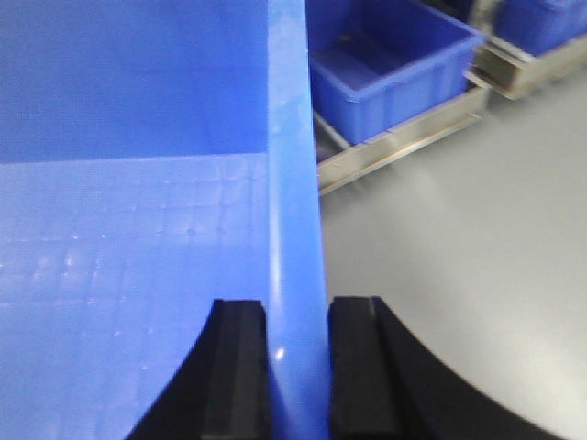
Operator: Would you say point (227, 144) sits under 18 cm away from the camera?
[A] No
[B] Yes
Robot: A
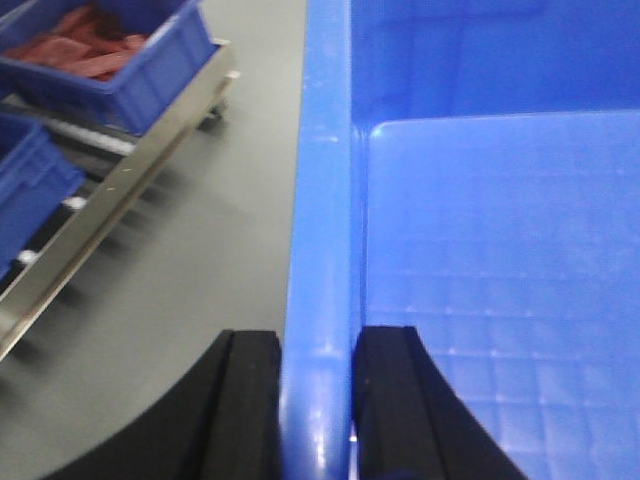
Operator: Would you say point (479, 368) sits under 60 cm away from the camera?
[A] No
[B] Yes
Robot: B
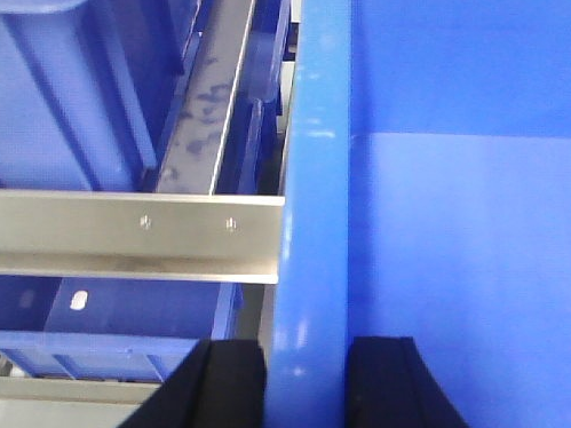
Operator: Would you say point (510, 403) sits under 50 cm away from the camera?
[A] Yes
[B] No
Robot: A
